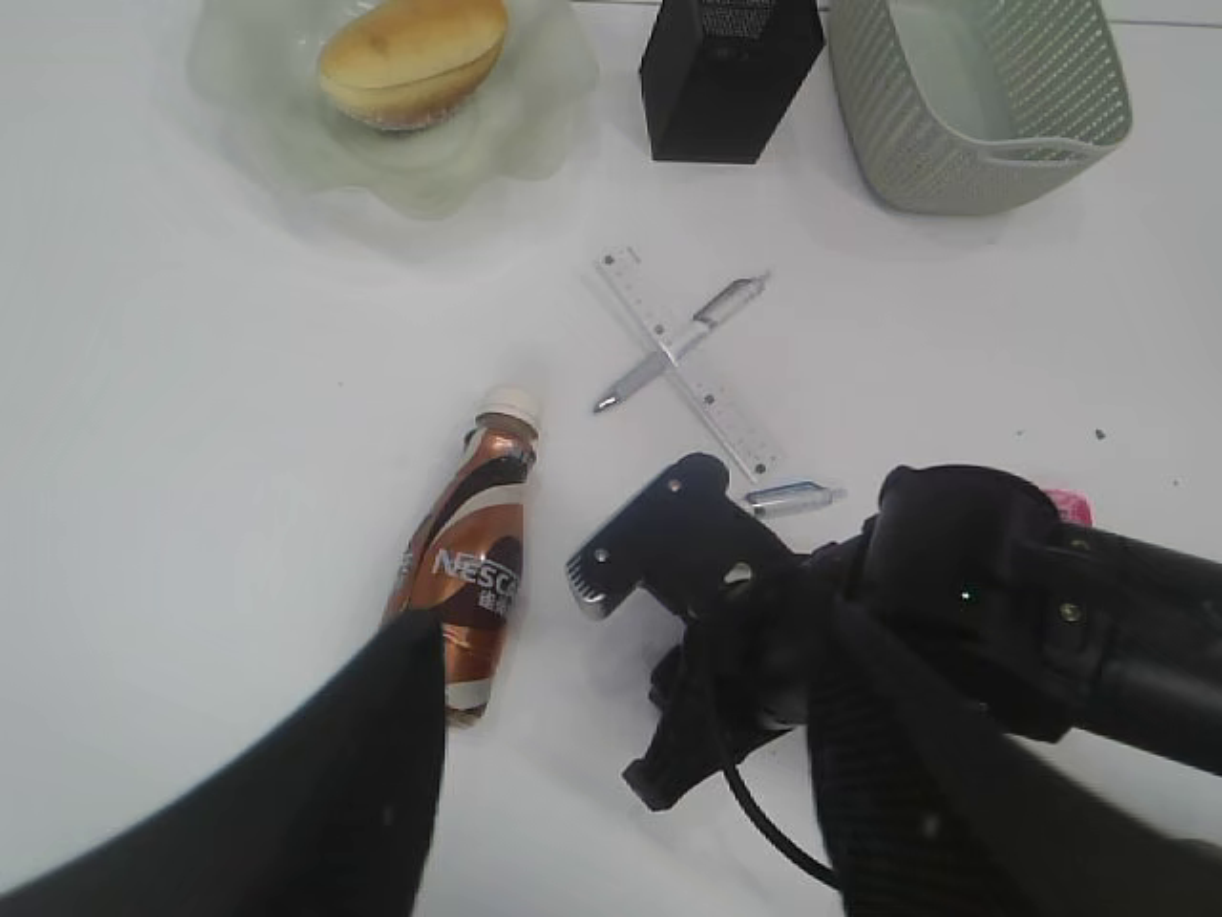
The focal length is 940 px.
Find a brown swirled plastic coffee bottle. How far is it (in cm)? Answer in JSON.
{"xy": [461, 572], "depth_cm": 42.7}
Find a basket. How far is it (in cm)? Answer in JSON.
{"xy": [978, 104], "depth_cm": 67.8}
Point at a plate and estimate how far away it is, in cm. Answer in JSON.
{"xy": [256, 48], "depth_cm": 52.9}
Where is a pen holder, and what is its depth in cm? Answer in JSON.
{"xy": [728, 62], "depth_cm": 52.0}
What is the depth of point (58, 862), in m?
0.404
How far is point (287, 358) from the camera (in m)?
0.503
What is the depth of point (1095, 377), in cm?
62.0
